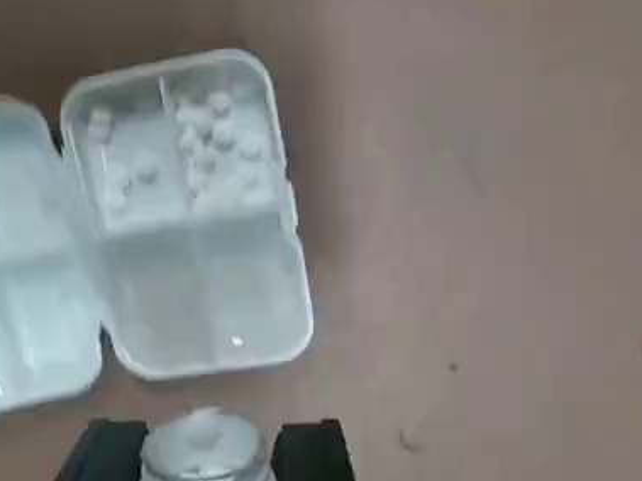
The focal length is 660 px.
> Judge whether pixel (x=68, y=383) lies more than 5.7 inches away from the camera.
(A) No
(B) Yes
B
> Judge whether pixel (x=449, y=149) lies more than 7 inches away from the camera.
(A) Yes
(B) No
A
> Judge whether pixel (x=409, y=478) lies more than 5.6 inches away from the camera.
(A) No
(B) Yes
B
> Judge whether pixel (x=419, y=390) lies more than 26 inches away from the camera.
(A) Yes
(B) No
B
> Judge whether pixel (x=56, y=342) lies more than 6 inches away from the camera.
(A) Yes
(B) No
A
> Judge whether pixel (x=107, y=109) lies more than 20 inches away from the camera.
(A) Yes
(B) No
B
